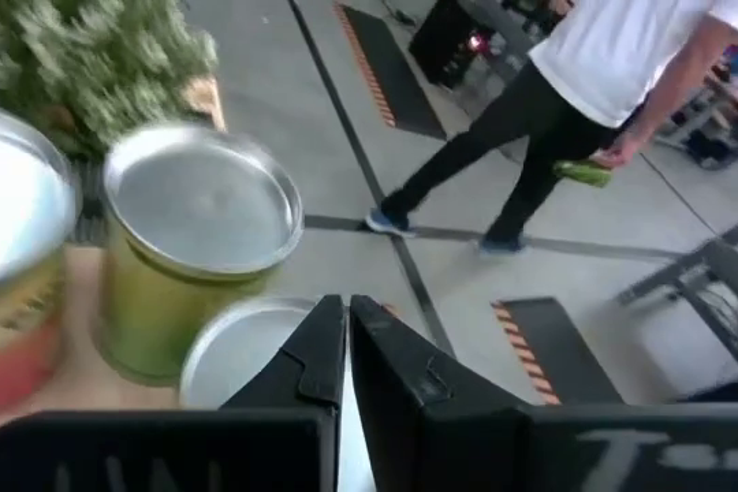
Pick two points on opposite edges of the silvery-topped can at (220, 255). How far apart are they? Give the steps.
True size ≈ 5.8 cm
Edge pixels: (109, 251), (284, 258)
Size in the image = √((284 - 109)² + (258 - 251)²) = 175 px
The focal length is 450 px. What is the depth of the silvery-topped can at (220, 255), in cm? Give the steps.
Depth = focal length × true size / size in the image = 450 × 5.8 / 175 = 14.9 cm
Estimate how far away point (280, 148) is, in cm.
195.4
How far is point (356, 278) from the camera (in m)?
1.668
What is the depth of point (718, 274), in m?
2.075
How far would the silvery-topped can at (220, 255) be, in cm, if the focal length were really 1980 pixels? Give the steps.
Depth = focal length × true size / size in the image = 1980 × 5.8 / 175 = 65.6 cm
